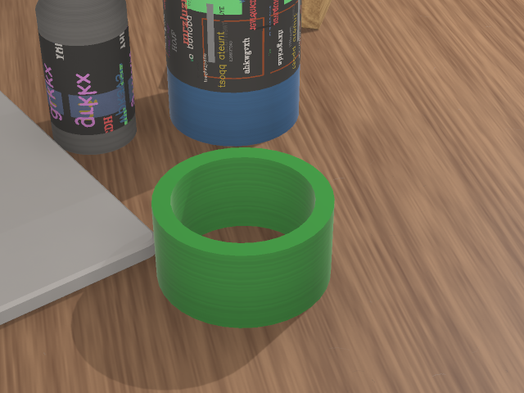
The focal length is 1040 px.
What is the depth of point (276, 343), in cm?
52.3
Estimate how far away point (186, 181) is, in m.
0.563
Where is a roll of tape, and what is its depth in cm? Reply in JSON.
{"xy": [243, 269], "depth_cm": 50.9}
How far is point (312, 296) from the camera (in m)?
0.542
